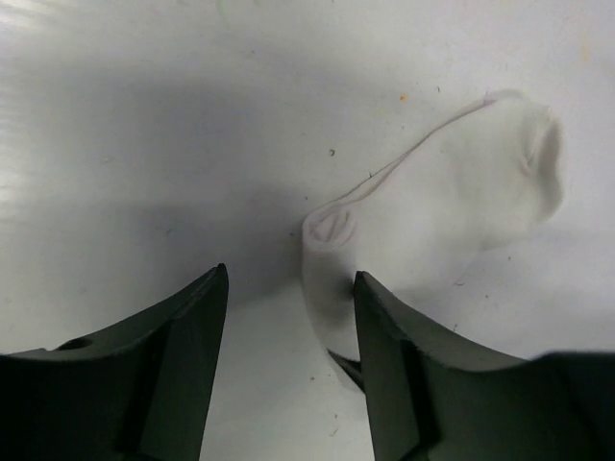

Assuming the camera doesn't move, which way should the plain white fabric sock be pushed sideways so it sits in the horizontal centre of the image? Left.
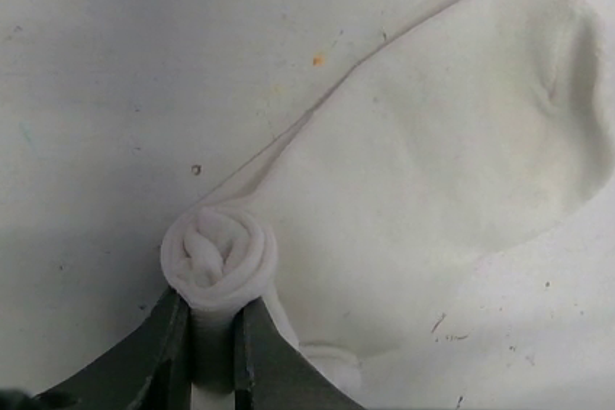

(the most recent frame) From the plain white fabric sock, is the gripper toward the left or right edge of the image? Left.
